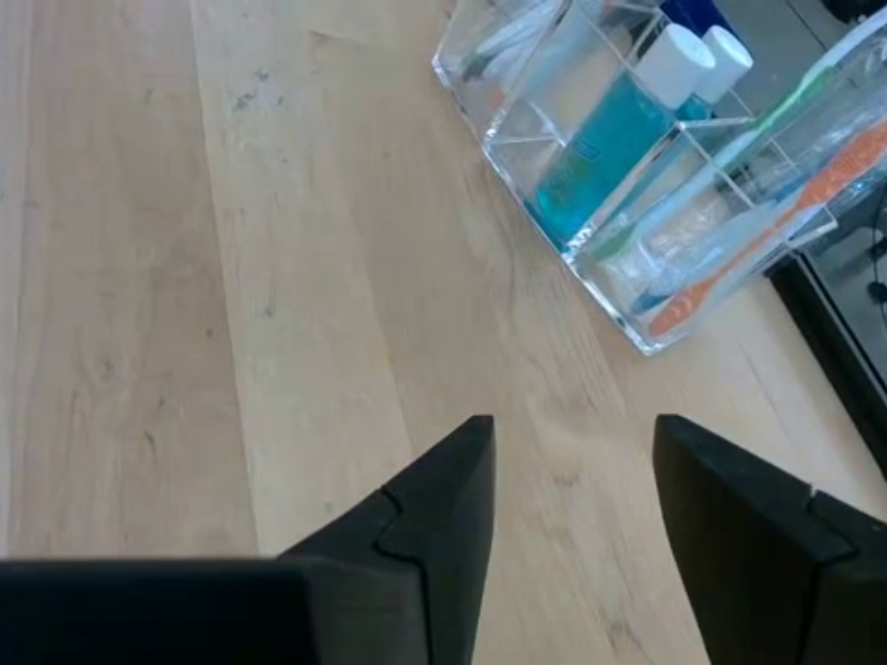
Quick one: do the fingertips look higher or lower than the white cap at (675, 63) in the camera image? In the camera image, the fingertips appear lower than the white cap at (675, 63).
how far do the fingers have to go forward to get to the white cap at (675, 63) Along the tool axis, the white cap at (675, 63) sits beyond the tool tip by 13.7 cm.
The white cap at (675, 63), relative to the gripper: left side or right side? To grasp the white cap at (675, 63), the jaws have to slide right.
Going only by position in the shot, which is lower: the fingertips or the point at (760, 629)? In the shot, the point at (760, 629) appears lower than the fingertips.
